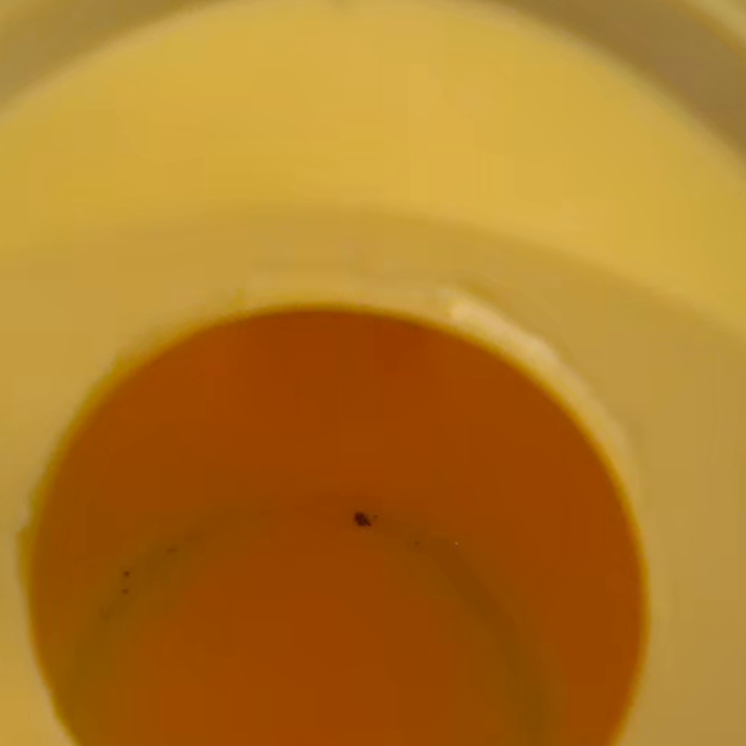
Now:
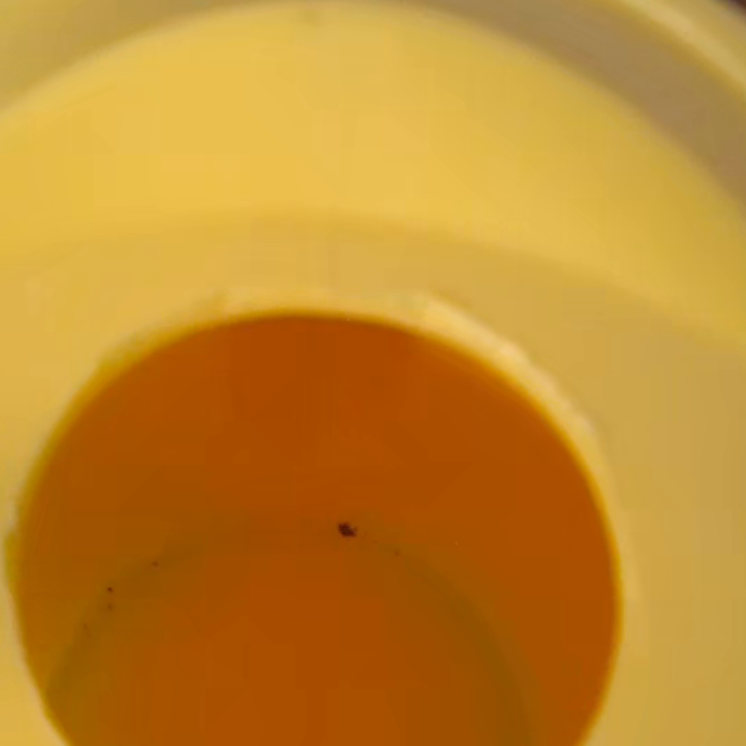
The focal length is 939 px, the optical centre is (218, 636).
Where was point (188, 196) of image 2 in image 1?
moved
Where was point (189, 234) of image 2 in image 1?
moved
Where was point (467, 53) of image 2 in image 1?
moved
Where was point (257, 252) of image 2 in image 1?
moved
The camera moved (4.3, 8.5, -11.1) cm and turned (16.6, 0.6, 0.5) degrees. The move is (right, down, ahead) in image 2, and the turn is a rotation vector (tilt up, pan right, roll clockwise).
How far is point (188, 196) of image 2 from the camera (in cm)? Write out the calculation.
Match in image 1: it moved, so can't triangulate
Depth by eye: about 7.0 cm
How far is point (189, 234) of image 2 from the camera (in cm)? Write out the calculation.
Match in image 1: it moved, so can't triangulate
Depth by eye: about 7.0 cm
